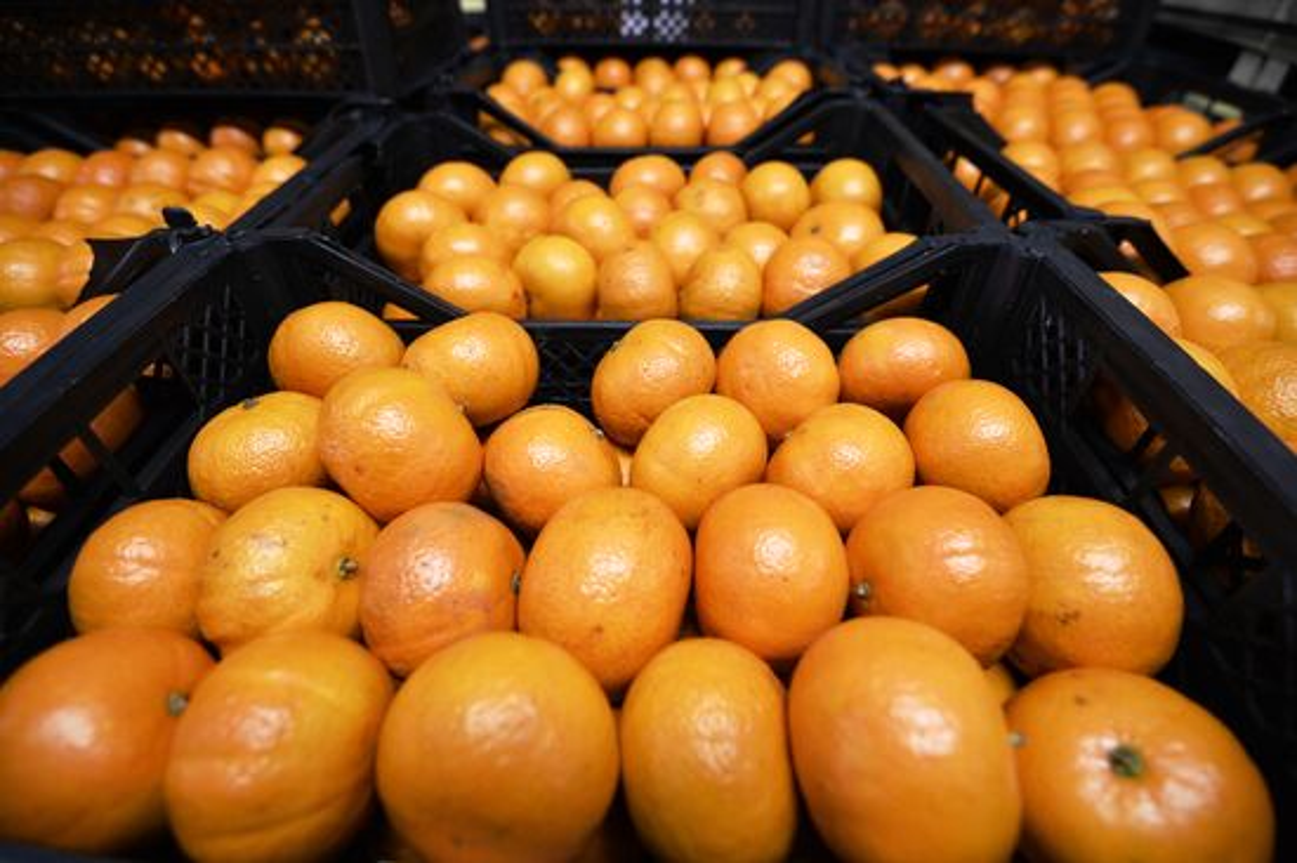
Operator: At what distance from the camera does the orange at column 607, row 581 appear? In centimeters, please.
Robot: 26.5
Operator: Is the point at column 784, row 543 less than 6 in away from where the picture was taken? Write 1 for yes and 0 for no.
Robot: 0
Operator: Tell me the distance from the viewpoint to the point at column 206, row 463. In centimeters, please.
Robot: 31.5
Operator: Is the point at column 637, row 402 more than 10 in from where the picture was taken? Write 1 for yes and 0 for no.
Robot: 1
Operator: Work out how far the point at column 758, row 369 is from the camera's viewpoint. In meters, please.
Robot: 0.344
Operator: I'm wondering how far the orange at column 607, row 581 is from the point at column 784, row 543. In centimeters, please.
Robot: 6.6
